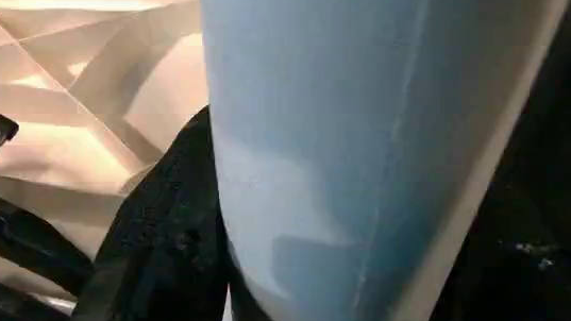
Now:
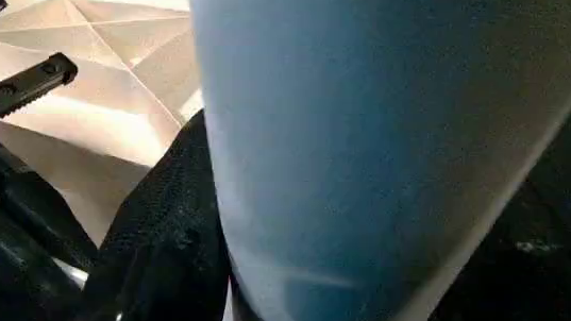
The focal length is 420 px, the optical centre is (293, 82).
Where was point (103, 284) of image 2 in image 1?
on the gripper
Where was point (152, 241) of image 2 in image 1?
on the gripper
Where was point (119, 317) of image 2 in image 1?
on the gripper
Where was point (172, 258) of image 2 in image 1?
on the gripper
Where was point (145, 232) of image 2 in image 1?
on the gripper
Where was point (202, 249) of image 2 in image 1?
on the gripper
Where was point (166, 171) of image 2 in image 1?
on the gripper
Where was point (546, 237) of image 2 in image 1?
on the gripper
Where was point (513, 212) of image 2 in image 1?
on the gripper
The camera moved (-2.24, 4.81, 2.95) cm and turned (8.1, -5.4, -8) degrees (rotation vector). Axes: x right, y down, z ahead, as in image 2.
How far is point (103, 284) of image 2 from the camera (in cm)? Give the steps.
Match in image 1: it moves with the camera, so can't triangulate
Depth ≈ 5.8 cm
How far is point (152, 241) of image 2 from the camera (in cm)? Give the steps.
Match in image 1: it moves with the camera, so can't triangulate
Depth ≈ 6.3 cm
